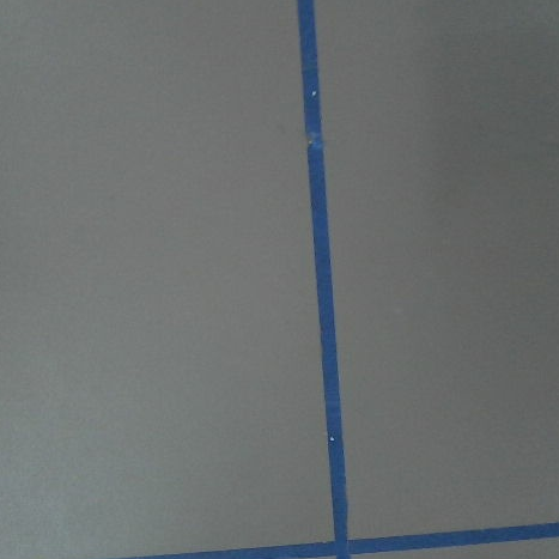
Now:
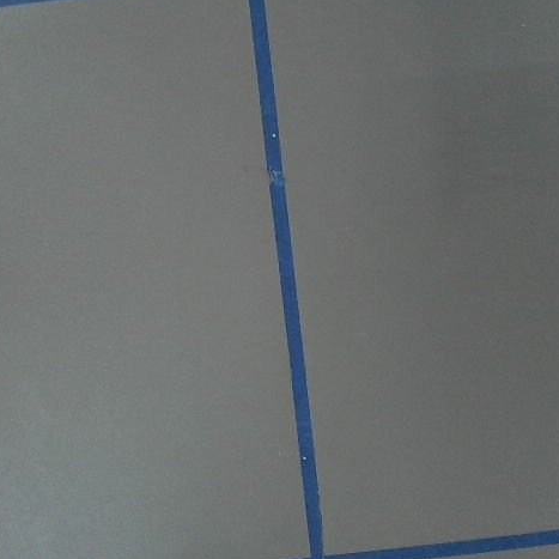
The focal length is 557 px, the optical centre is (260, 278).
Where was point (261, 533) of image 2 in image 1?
[283, 514]
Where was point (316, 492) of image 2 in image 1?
[343, 474]
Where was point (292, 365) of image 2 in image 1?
[323, 341]
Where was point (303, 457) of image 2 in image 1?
[331, 438]
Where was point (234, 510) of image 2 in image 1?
[255, 489]
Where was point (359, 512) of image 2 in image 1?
[387, 497]
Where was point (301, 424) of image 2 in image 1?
[329, 403]
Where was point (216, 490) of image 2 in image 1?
[238, 468]
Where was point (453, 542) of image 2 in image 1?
[483, 532]
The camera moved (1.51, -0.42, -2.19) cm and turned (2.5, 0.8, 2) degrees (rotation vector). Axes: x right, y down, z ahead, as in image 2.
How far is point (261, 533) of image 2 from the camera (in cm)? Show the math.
In image 1: (283, 514)
Lens distortion: small
With the camera's turn undone = (283, 514) rotated by (-2.5, -0.8, -2) degrees = (284, 542)
Disparity in x = 284 - 261 = 23 px
Pixels from centre = 284 - 260 = 24 px
Depth = (focal length * move right - pixels from centre * move ahead) / disparity = (557 * 1.51 - 24 * (-2.19)) / 23 = (841.07 - (-52.56)) / 23 = 893.63 / 23 = 38.9 cm
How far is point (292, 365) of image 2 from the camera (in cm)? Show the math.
In image 1: (323, 341)
Lens distortion: small
With the camera's turn undone = (323, 341) rotated by (-2.5, -0.8, -2) degrees = (318, 364)
Disparity in x = 318 - 292 = 26 px
Pixels from centre = 318 - 260 = 58 px
Depth = (focal length * move right - pixels from centre * move ahead) / disparity = (557 * 1.51 - 58 * (-2.19)) / 26 = (841.07 - (-127.02)) / 26 = 968.09 / 26 = 37.2 cm
